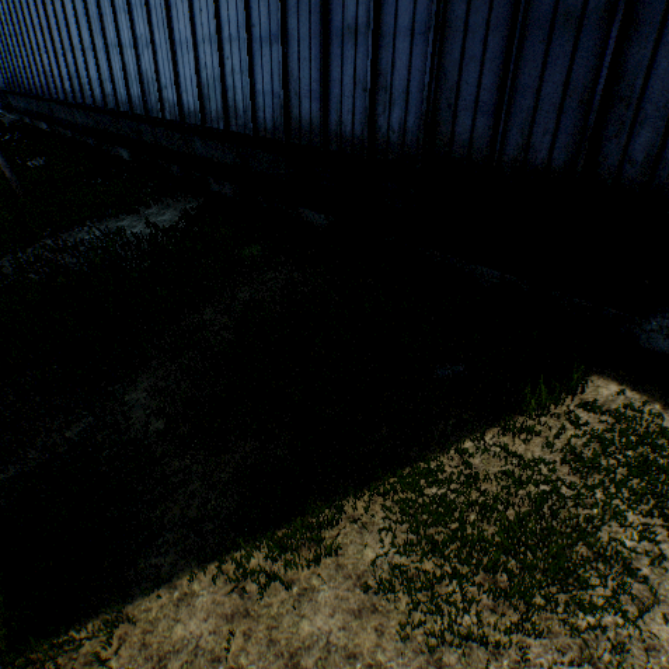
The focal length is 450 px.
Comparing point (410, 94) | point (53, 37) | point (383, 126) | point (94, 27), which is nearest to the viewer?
point (410, 94)

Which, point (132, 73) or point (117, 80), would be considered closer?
point (132, 73)

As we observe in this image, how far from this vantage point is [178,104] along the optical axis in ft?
47.3

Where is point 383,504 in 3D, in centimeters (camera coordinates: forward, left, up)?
(585, -62, -211)

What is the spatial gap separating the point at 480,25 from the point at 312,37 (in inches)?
164

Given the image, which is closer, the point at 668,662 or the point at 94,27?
the point at 668,662

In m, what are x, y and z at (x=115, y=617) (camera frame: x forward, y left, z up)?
(5.40, 2.49, -3.19)

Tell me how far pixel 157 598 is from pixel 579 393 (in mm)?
6181

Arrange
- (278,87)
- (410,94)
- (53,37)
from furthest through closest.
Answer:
(53,37)
(278,87)
(410,94)

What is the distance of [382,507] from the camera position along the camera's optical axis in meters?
5.77

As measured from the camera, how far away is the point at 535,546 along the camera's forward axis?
508 cm

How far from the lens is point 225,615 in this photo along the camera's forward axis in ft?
17.2

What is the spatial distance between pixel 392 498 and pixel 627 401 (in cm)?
368

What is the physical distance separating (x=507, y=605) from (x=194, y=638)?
3341 millimetres

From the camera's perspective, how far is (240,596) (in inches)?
211

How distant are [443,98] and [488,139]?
1165 mm

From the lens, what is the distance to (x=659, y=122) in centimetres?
570

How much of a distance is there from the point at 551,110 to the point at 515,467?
17.3ft

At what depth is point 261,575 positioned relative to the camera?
5.29m

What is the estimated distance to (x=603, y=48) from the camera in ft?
19.1

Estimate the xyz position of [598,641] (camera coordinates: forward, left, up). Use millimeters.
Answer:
(4545, -2540, -2924)

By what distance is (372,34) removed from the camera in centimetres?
819

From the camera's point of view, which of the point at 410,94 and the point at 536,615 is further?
the point at 410,94
